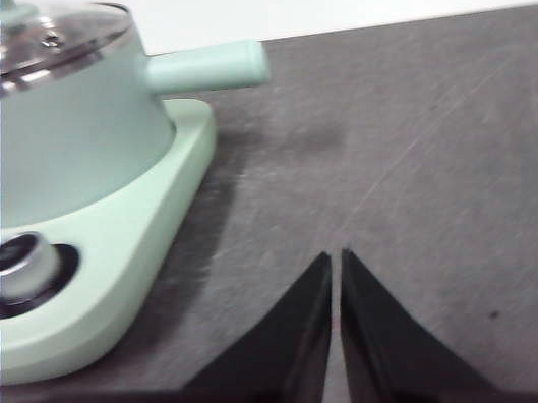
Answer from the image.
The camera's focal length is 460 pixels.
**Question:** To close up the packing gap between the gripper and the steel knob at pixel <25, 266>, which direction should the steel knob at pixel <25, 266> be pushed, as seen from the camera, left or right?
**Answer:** right

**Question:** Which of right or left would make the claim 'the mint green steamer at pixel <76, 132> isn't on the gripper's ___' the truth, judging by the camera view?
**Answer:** right

